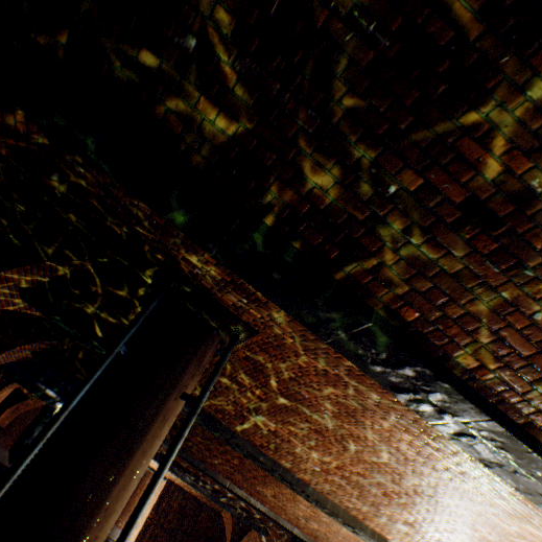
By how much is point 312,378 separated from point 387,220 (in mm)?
2887

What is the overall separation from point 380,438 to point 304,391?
1.23 metres

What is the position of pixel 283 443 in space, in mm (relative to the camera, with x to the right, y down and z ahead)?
(203, 3181, 6461)

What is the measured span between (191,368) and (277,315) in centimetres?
126

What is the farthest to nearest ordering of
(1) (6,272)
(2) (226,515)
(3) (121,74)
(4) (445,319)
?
(2) (226,515), (1) (6,272), (4) (445,319), (3) (121,74)

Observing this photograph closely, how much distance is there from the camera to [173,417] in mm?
3752

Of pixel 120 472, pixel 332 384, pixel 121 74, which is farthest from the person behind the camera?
pixel 332 384

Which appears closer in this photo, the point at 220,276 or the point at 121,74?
the point at 121,74

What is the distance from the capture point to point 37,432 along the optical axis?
12.3 m

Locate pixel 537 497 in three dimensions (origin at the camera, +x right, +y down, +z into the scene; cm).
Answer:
(243, 207, 341)

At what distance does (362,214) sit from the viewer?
88.7 inches

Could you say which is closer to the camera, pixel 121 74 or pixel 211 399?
pixel 121 74

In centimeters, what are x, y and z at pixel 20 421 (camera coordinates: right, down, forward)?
(-1825, 1087, 2371)

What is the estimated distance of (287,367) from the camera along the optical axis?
183 inches

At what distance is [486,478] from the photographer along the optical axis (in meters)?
4.17

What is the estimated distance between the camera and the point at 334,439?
5.76 meters

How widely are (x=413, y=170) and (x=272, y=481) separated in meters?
10.3

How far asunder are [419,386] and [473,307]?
0.86 metres

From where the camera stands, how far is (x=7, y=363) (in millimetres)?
10988

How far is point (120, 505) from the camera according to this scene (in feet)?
10.5

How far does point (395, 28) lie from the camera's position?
1.62 metres

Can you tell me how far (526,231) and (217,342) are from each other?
3389 millimetres

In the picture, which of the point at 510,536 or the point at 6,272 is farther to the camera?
the point at 510,536
